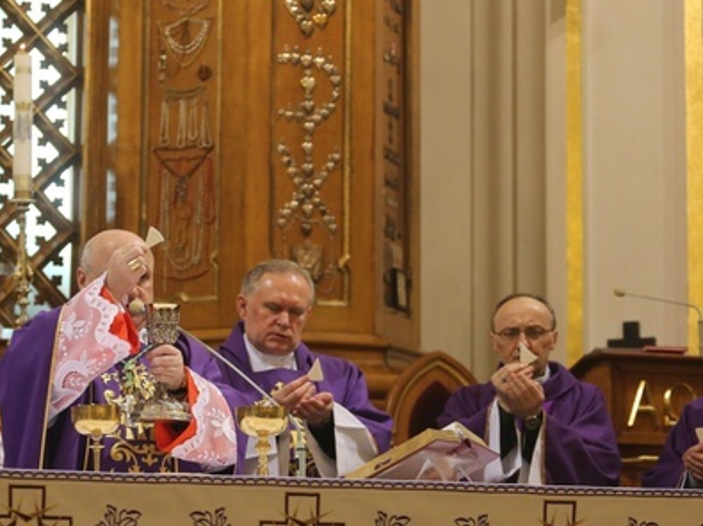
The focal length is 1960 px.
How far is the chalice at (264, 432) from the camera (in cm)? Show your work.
Opposite edges: (242, 406), (268, 475)
True size ≈ 15.9 cm
Size in pixels = sqrt((268 - 242)^2 + (475 - 406)^2) = 74 px
Distance = focal length * true size / size in pixels = 1960 * 15.9 / 74 = 421.1 cm
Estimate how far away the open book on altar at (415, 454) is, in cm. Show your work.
Opposite edges: (347, 475), (484, 474)
True size ≈ 30.0 cm
Size in pixels = sqrt((484 - 347)^2 + (475 - 474)^2) = 137 px
Distance = focal length * true size / size in pixels = 1960 * 30.0 / 137 = 429.2 cm
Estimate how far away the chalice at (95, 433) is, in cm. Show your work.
Opposite edges: (96, 403), (96, 471)
True size ≈ 14.2 cm
Size in pixels = 471 - 403 = 68 px
Distance = focal length * true size / size in pixels = 1960 * 14.2 / 68 = 409.3 cm
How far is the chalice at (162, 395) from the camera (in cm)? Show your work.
Opposite edges: (171, 302), (165, 422)
True size ≈ 28.4 cm
Size in pixels = sqrt((171 - 165)^2 + (422 - 302)^2) = 120 px
Distance = focal length * true size / size in pixels = 1960 * 28.4 / 120 = 463.9 cm
